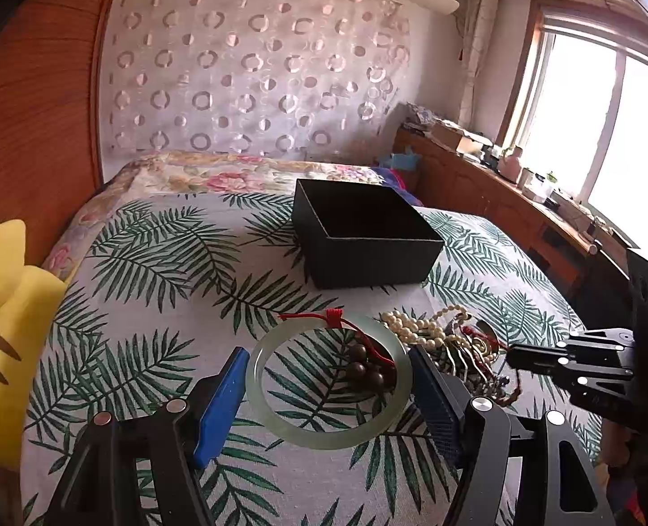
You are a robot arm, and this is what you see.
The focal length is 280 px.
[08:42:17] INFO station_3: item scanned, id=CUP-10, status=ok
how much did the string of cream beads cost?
i can't tell what the beads cost from a photo.
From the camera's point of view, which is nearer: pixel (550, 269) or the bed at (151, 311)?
bed at (151, 311)
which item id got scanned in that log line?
it was CUP-10
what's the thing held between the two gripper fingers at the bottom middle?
it's a pale green ring that looks like a bangle, with a red cord tied on it.
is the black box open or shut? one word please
open
